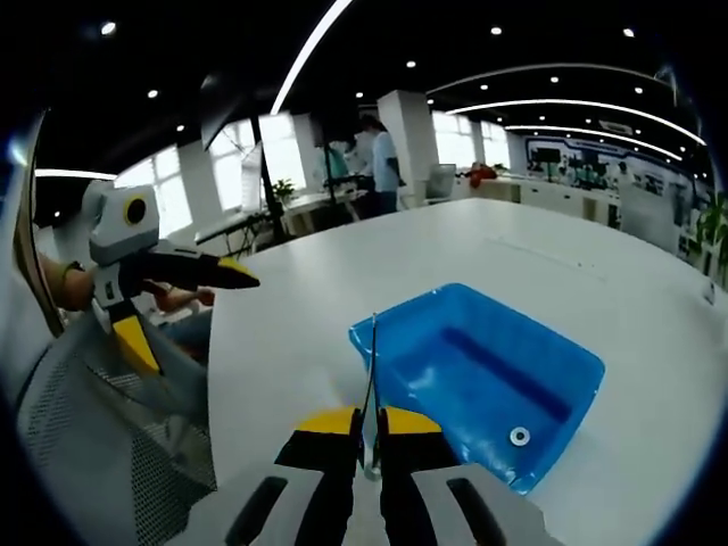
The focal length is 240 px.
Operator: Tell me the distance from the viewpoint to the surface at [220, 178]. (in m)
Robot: Maybe 3.172 metres.
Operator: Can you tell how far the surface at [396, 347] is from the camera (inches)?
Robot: It's 8.3 inches away.
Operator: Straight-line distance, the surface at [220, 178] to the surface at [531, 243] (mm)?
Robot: Best guess: 4334 millimetres.
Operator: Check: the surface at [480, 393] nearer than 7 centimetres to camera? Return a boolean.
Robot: False
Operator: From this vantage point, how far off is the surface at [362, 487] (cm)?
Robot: Depth: 11.7 centimetres.
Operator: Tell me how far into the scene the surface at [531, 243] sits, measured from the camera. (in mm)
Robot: Roughly 433 millimetres from the viewpoint.
